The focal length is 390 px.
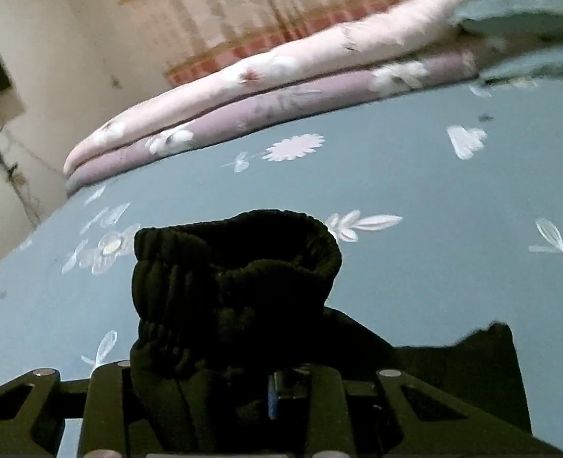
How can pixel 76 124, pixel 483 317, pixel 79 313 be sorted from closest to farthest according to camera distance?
pixel 483 317, pixel 79 313, pixel 76 124

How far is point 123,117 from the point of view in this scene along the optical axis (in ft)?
4.55

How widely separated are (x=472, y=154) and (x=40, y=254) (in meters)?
1.12

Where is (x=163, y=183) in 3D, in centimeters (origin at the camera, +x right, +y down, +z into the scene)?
(-32.6, -12.9, 104.4)

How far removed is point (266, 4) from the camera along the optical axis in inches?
85.94

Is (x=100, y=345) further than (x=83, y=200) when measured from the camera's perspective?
No

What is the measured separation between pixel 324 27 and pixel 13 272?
2147 millimetres

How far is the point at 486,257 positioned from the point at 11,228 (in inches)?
80.16

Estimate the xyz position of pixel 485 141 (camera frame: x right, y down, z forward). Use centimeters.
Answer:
(36.2, -15.6, 60.4)

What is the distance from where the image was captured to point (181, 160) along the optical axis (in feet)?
3.90

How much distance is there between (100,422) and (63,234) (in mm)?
1167

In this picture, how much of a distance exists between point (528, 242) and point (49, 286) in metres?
0.92

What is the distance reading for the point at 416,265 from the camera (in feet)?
1.42

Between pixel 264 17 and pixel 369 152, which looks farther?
pixel 264 17

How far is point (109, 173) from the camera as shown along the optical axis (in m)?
1.39

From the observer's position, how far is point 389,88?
0.96 meters

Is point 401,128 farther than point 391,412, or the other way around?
point 401,128

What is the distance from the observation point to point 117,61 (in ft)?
8.16

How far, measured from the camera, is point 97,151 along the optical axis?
4.675 ft

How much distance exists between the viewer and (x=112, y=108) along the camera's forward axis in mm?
2411

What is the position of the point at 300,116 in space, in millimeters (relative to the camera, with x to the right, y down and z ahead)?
(59, -321, 1079)

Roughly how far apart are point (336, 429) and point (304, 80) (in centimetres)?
109.5

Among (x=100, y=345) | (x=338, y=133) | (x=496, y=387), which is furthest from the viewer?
(x=338, y=133)
